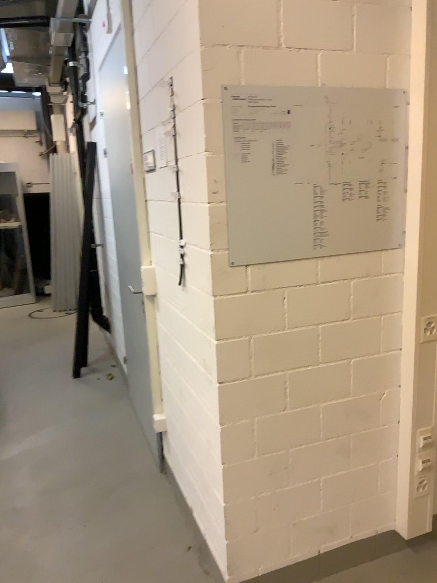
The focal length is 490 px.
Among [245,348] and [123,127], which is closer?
[245,348]

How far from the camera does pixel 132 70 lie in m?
2.09

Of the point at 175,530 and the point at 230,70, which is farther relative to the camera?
the point at 175,530

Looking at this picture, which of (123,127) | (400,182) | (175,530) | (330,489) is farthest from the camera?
(123,127)

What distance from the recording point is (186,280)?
68.9 inches

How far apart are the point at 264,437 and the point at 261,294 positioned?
0.51 metres

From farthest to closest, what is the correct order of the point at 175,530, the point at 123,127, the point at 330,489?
the point at 123,127
the point at 175,530
the point at 330,489

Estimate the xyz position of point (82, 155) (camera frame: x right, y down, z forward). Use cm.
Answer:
(-111, -107, 397)

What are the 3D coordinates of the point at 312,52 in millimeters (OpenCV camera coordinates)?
(293, -724, 1510)

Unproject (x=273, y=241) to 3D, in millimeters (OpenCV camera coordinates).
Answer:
(181, -142, 1576)

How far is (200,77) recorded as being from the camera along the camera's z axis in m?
1.43

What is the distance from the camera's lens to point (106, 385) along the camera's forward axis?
3.99 m

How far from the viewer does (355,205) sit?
1.67 metres

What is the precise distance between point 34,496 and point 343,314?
6.20 feet

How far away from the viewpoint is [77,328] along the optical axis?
4176mm

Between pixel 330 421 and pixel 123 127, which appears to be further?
pixel 123 127

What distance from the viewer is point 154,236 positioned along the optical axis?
2.15 m

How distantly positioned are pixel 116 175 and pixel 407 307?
1.87 m

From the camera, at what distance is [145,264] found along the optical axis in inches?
91.1

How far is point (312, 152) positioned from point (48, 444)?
248cm

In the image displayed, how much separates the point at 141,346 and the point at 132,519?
0.84 meters

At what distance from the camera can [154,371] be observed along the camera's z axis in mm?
2475

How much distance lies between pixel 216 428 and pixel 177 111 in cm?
106
